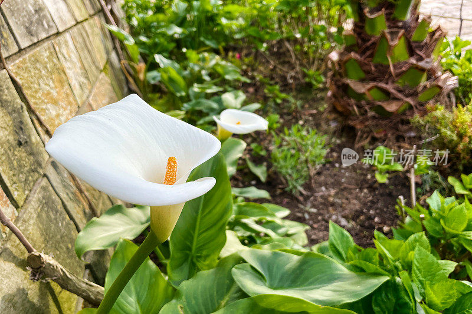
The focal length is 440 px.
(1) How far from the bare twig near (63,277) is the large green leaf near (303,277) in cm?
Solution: Somewhere around 25.9cm.
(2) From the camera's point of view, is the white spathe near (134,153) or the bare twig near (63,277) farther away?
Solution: The bare twig is more distant.
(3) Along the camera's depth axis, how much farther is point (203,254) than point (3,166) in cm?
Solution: by 11.8cm
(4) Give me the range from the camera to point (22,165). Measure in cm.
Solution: It's 47.3cm away.
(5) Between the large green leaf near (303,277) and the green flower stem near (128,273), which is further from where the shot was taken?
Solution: The farther one is the large green leaf.
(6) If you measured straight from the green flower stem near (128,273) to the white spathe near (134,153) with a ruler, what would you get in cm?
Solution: Around 10.6cm.
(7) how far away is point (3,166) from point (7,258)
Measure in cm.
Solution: About 9.2cm.
